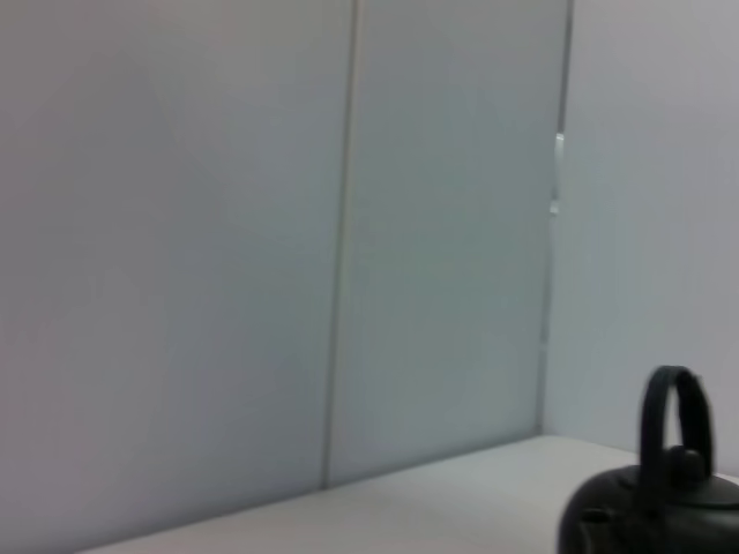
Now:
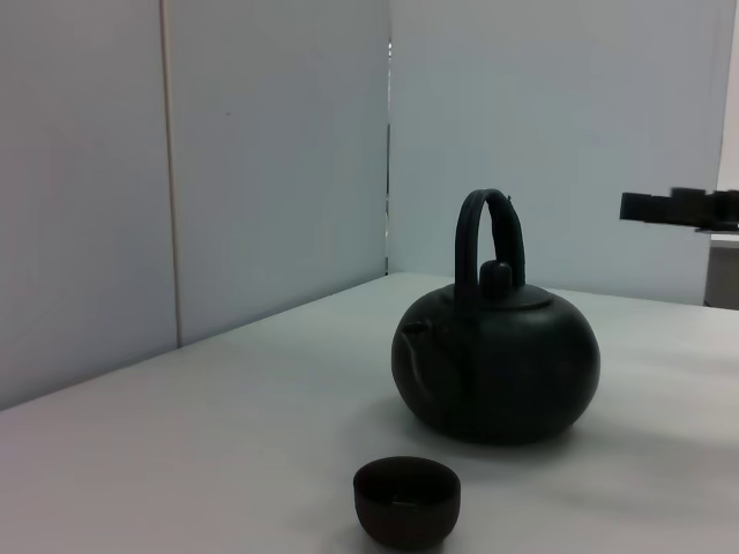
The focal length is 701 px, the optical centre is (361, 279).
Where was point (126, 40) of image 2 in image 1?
[317, 192]
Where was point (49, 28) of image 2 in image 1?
[253, 179]
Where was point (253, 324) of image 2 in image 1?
[399, 474]
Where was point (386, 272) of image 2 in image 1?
[539, 432]
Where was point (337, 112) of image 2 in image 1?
[503, 265]
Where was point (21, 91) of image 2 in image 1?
[222, 232]
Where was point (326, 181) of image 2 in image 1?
[485, 332]
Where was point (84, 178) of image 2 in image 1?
[263, 313]
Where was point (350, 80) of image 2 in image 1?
[518, 235]
